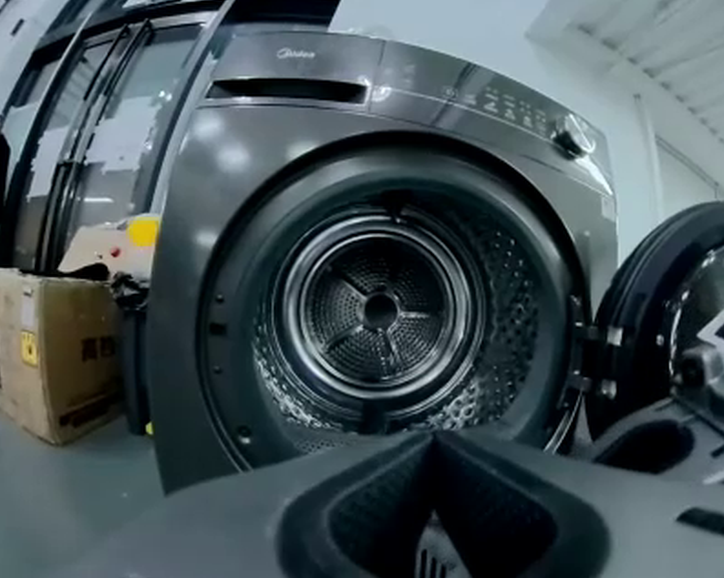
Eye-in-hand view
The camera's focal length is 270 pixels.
Report the point-to-point distance between the point at (413,119) and the point at (606,398). I need it in centimetres.
40.3 centimeters
If I'm looking through this camera, how far away is the point at (403,64), in centimetres?
27.7 centimeters
camera to the point at (413,119) distance pls
I need it in centimetres.
27.2 centimeters
what's the gap in depth from the point at (478,90) to the point at (533,283)
I need it in centimetres.
5.5 centimeters
I want to know how far the point at (573,192) is from the camera. I need it in centimetres.
28.6 centimeters
Looking at this photo, what's the depth of the point at (606,398), in centimetres?
23.3 centimeters
Taking depth into account, what's the distance between the point at (403,64) and the point at (533,283), in centimetres?
33.3 centimeters
depth from camera for the point at (573,62)
I need it in centimetres.
121.0 centimeters
